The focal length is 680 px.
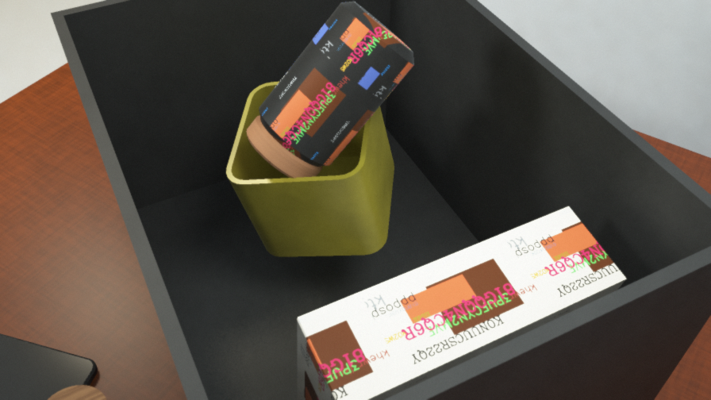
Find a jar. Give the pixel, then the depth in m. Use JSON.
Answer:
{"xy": [329, 92], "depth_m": 0.432}

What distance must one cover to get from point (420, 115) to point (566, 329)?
0.375 metres

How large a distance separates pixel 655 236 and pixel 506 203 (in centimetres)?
16.2

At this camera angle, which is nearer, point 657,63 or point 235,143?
point 235,143

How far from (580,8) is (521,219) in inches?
22.90

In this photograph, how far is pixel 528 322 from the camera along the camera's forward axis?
393 millimetres

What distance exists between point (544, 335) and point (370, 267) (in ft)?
1.019

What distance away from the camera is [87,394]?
284mm

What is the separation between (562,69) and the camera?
1093 mm

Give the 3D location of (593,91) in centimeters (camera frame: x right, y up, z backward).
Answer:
(38.2, 17.4, -108.6)

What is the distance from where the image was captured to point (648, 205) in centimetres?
41.7

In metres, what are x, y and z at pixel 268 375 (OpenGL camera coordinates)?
(-0.070, -0.141, -0.544)

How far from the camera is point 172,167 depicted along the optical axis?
0.654 metres

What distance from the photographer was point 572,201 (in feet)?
1.595

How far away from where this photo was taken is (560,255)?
1.383ft

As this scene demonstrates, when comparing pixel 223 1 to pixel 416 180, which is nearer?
pixel 223 1

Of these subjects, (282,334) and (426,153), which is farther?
(426,153)

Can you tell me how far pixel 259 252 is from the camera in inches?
24.83
